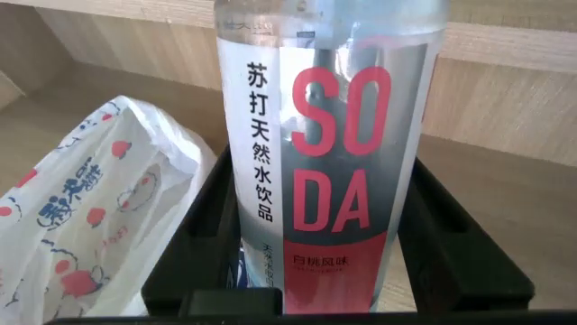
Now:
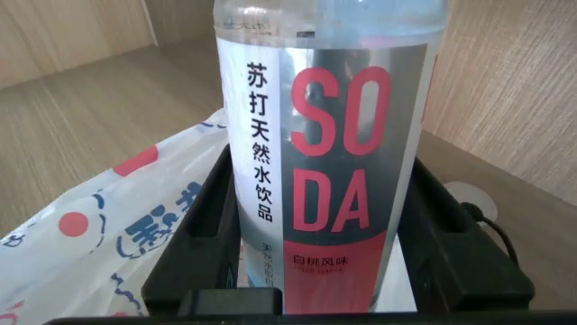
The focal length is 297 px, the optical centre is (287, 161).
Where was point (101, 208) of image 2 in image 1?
[14, 201]
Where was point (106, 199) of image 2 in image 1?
[16, 199]
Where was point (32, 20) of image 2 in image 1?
out of view
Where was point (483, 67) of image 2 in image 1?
hidden
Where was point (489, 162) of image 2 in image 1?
hidden
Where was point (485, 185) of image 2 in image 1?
hidden
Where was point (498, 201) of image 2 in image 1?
hidden
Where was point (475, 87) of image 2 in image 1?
hidden
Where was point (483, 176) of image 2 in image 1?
hidden
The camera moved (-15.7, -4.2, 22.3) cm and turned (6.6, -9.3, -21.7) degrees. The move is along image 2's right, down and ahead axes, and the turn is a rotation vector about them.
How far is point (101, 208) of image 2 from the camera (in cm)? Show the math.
In image 1: (14, 201)
Lens distortion: small
Corrected for the turn = (14, 201) rotated by (-6.6, 9.3, 21.7) degrees = (89, 145)
Parallax in y = 145 − 208 = -63 px
Pixels from centre = 145 − 161 = -16 px
Depth = (focal length × move down − pixels from centre × move ahead) ÷ parallax = (297 × (-4.2) − (-16) × 22.3) ÷ (-63) = (-1247.4 − (-356.8)) ÷ (-63) = -890.6 ÷ (-63) = 14.1 cm
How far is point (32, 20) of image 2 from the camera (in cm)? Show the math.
In image 1: out of view, so can't triangulate
Depth by eye ≈ 44.4 cm
